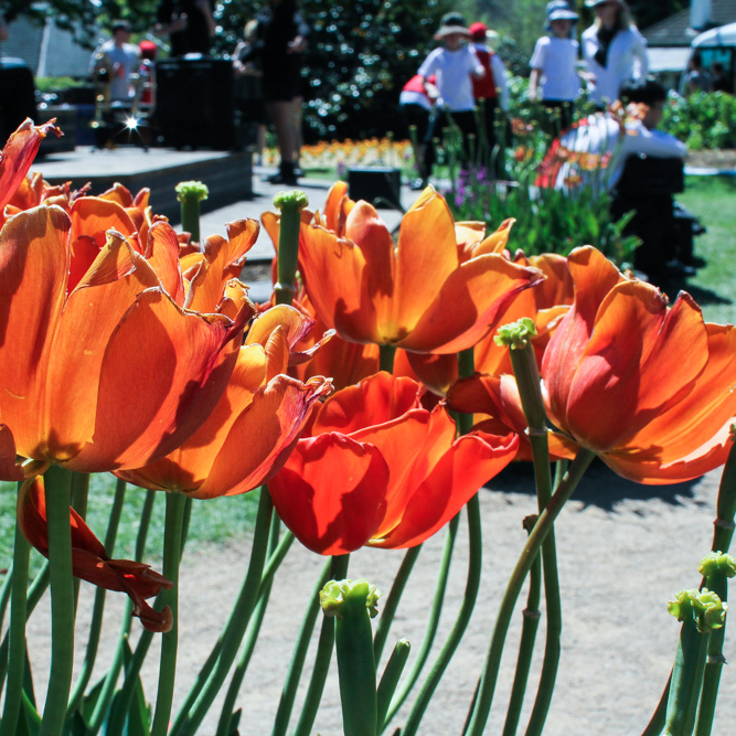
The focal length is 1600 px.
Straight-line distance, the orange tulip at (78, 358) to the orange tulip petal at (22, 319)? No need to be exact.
2 centimetres.
